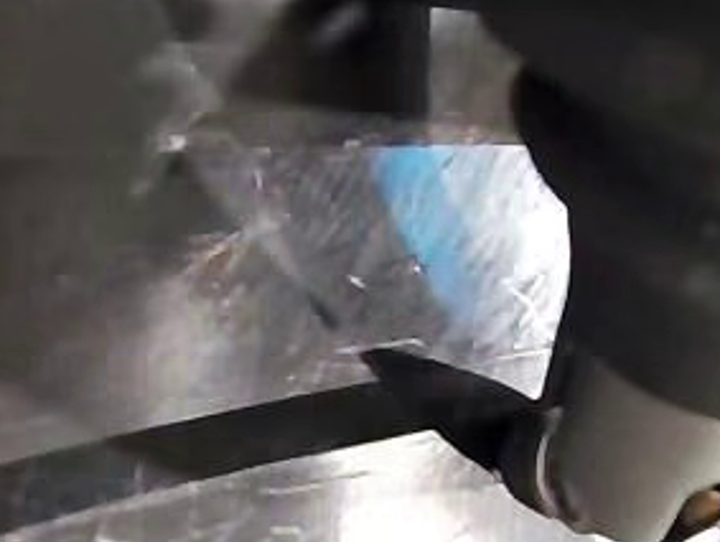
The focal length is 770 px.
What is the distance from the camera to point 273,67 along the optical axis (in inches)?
3.68

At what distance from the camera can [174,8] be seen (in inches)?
3.41

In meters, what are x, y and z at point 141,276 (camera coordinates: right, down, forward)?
(-0.028, 0.001, 0.099)

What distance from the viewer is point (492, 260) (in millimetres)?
116

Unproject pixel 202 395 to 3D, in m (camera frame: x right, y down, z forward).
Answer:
(-0.021, 0.017, 0.104)

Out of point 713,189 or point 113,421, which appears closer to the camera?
point 713,189

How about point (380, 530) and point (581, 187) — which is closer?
point (581, 187)

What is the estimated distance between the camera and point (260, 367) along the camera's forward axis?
107 mm

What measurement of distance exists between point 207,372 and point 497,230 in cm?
4.7

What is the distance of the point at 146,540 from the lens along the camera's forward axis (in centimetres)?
10.2

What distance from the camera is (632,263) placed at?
0.059 meters

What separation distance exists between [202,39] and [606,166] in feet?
0.171

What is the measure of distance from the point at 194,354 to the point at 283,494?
0.078 ft

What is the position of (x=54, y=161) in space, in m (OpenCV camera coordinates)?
(-0.035, -0.013, 0.090)

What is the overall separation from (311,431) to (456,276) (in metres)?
0.031

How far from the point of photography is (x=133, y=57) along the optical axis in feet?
0.285

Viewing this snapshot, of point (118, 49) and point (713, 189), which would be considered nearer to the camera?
point (713, 189)

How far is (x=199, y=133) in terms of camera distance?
0.094 metres

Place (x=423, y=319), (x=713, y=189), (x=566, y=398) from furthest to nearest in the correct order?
(x=423, y=319)
(x=566, y=398)
(x=713, y=189)

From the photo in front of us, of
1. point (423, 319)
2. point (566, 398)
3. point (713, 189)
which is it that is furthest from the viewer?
point (423, 319)

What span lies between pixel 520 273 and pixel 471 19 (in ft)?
0.128

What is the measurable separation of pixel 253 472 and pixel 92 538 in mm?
22

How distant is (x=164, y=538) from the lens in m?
0.102
